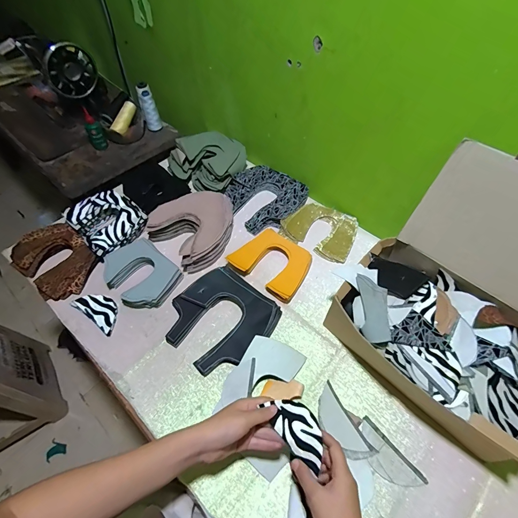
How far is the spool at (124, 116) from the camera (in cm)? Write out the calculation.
Edge pixels: (133, 102), (116, 132)
Physical span ≈ 10.3 cm
Span in pixels = √((133 - 116)² + (132 - 102)²) = 34 px
Focal length ≈ 310 px
Distance = focal length · physical span / span in pixels = 310 · 10.3 / 34 = 93.9 cm
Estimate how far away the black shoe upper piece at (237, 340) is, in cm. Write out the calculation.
Edge pixels: (270, 298), (200, 373)
Physical span ≈ 19.8 cm
Span in pixels = √((270 - 200)² + (373 - 298)²) = 103 px
Distance = focal length · physical span / span in pixels = 310 · 19.8 / 103 = 59.6 cm
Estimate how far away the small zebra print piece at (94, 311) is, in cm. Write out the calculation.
Edge pixels: (71, 301), (110, 335)
Physical span ≈ 10.3 cm
Span in pixels = √((110 - 71)² + (335 - 301)²) = 52 px
Distance = focal length · physical span / span in pixels = 310 · 10.3 / 52 = 61.4 cm
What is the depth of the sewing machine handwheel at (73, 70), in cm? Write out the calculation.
Edge pixels: (70, 42), (70, 99)
Physical span ≈ 16.1 cm
Span in pixels = 99 - 42 = 57 px
Distance = focal length · physical span / span in pixels = 310 · 16.1 / 57 = 87.6 cm
